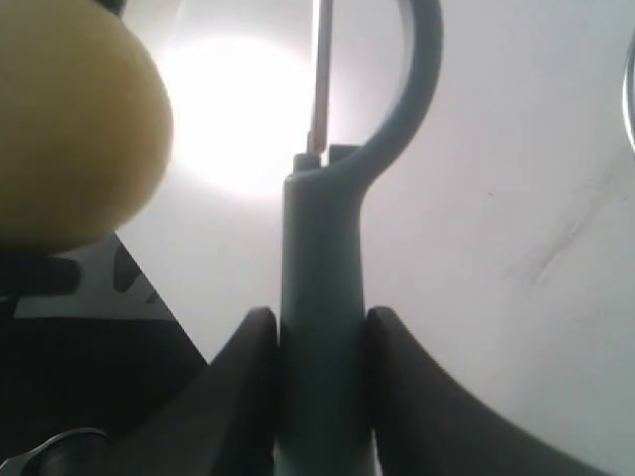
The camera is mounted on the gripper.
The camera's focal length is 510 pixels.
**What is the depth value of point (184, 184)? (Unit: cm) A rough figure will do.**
70 centimetres

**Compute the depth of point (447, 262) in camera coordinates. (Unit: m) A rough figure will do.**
0.34 metres

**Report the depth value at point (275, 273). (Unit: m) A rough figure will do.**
0.49 metres

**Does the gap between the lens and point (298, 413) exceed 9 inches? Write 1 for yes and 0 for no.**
0

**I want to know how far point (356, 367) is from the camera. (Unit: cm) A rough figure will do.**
11 centimetres

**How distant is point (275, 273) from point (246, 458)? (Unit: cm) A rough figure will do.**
40 centimetres

